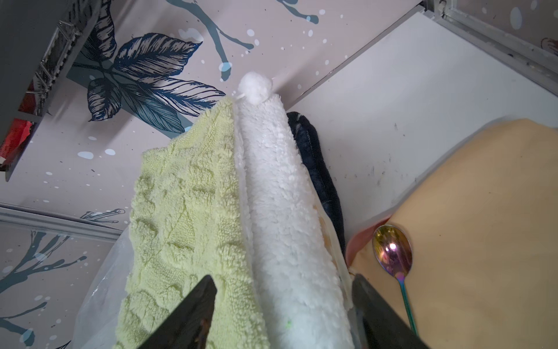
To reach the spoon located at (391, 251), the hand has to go right.
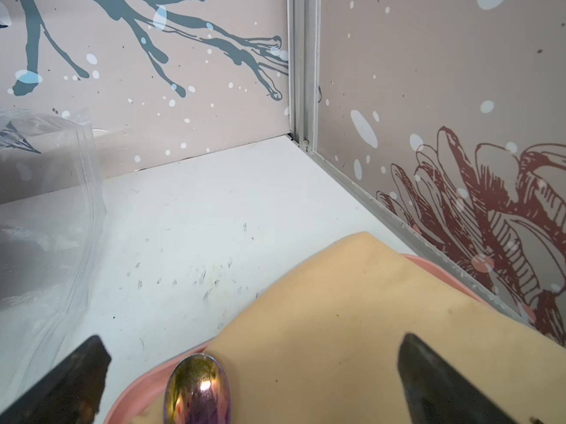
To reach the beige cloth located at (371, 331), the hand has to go right.
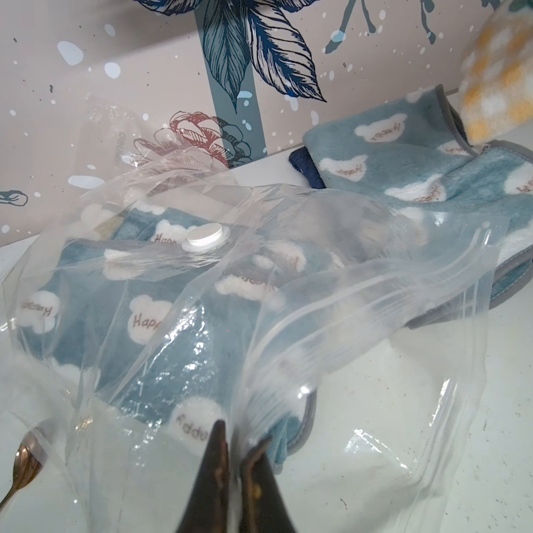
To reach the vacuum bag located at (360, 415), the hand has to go right.
